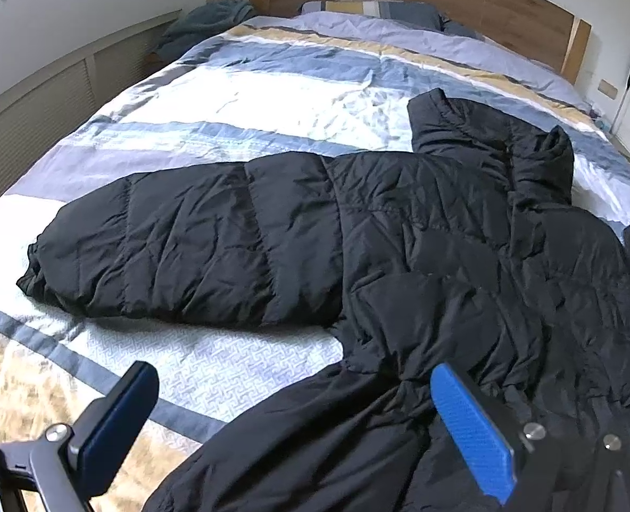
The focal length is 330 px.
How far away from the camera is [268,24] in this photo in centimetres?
118.6

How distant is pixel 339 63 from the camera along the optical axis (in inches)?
32.95

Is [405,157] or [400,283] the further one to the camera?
[405,157]

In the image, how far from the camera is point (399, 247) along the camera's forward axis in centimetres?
30.0

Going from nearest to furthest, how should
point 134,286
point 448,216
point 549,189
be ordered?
point 134,286
point 448,216
point 549,189

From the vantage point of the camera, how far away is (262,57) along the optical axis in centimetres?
85.1

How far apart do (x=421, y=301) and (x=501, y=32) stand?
1.81 metres

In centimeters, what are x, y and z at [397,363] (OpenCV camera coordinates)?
(6.1, 7.8, 22.3)

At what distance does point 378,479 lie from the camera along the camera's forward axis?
0.17m

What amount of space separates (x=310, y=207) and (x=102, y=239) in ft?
0.71

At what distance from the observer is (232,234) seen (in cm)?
30.4

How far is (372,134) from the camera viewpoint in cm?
54.0

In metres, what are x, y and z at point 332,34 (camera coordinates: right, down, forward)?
(0.087, -0.927, 1.136)

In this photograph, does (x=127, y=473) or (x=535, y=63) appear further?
(x=535, y=63)

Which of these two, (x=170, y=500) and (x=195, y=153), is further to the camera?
(x=195, y=153)

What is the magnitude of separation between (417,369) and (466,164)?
32.5 centimetres

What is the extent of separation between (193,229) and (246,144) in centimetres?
24.1

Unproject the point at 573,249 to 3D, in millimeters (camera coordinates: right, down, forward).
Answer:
(358, -13, 344)

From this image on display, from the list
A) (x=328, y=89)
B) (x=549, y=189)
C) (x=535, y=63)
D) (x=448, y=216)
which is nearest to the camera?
(x=448, y=216)

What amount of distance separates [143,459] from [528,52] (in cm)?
210.4

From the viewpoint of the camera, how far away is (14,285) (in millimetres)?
269

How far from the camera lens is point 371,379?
8.44 inches

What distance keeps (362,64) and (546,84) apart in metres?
0.97
